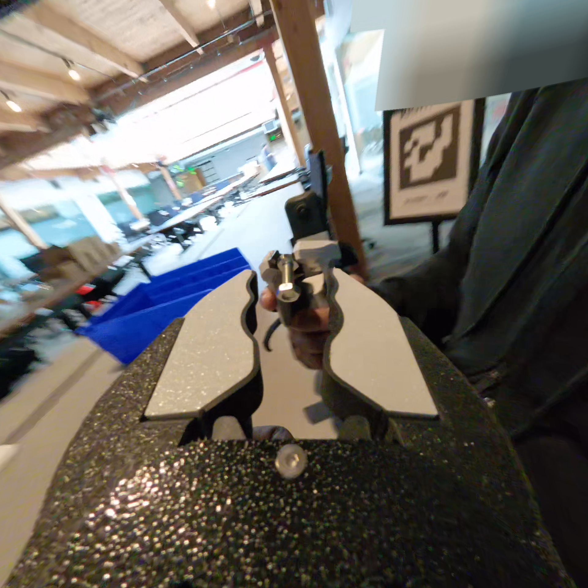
Q1. Distance from the spot at pixel <126, 91> to the spot at pixel <281, 416> (centimeters)?
A1. Approx. 705.8 cm.

Q2. Distance from the spot at pixel <327, 400> to the spot at pixel <449, 426> (centimeters)?
A2. Approx. 3.3 cm.

Q3. Distance from the spot at pixel <108, 402> to the spot at pixel <130, 28> (centimeters)?
A3. Approx. 608.1 cm.

Q4. What's the camera depth reading for the spot at pixel <130, 28> (centimeters)?
A4. Approx. 379.6 cm.

Q5. Check whether the distance from the camera to the spot at pixel <327, 400> is below 20 cm. True or false?
A5. True.

Q6. Is it the spot at pixel <312, 128> or the spot at pixel <449, 426> that's closer to the camera?
A6. The spot at pixel <449, 426>.

Q7. How much farther off is the spot at pixel <126, 91> than the spot at pixel <281, 416> (centimeters)?
A7. Approx. 462.3 cm.

Q8. Checking: how far is the spot at pixel <108, 402> from my camera right now (centimeters)?
A8. Approx. 6.4 cm.

